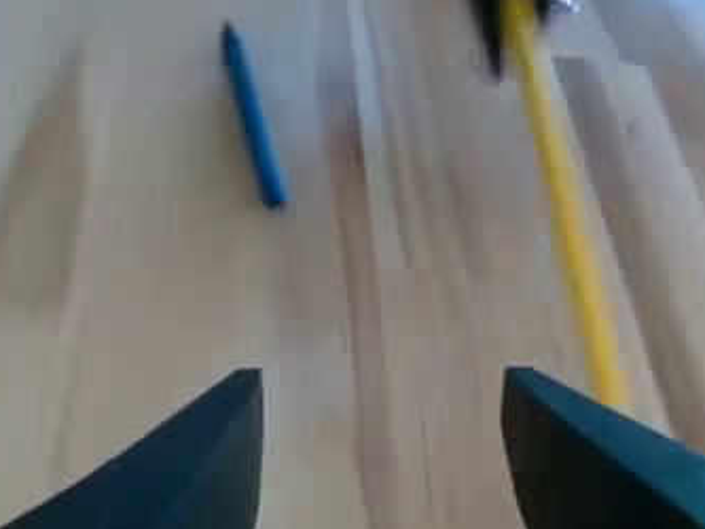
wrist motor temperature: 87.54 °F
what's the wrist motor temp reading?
87.54 °F
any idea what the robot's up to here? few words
Probably picking something up; not certain
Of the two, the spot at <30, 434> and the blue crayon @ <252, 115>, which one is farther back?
Between the spot at <30, 434> and the blue crayon @ <252, 115>, the greater distance from the camera belongs to the blue crayon @ <252, 115>.
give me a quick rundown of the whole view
A pale wooden surface with visible plank joints fills the view. A blue crayon-like stick lies on the left, and a blurry long yellow strip runs down the right from a dark object at the top edge. Two dark teal gripper fingers are apart at the bottom.
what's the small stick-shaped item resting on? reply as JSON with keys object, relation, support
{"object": "blue stick", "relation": "on", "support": "wooden surface"}
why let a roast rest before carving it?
Resting helps the meat hold on to its juices, so less runs out when you carve it.
